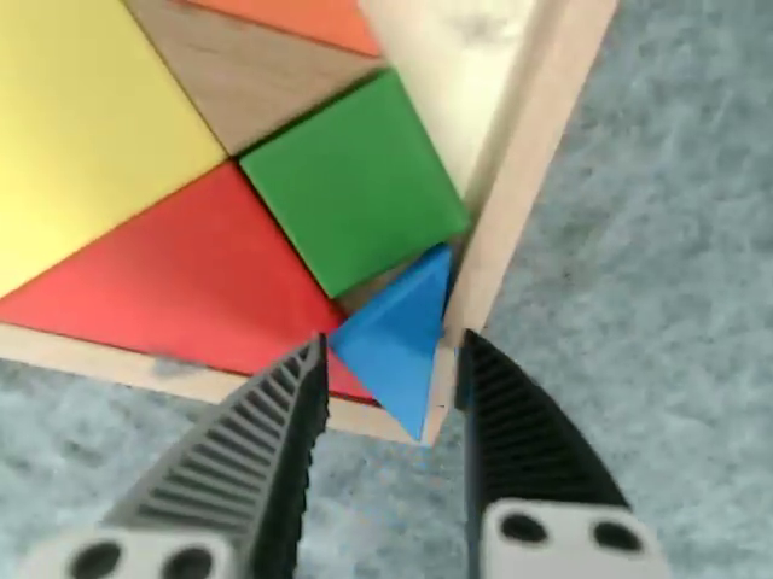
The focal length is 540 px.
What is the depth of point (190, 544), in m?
0.070
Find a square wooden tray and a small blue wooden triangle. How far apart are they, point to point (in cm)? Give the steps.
Square wooden tray: at (518, 158), depth ≈ 11.2 cm
Small blue wooden triangle: at (395, 338), depth ≈ 12.3 cm
Difference in the image plane ≈ 4.5 cm
Depth difference = 12.3 - 11.2 = 1.1 cm
Distance = sqrt(difference in the image plane^2 + depth difference^2) = sqrt(4.5^2 + 1.1^2) = 4.6 cm
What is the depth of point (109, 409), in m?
0.147
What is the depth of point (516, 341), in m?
0.135
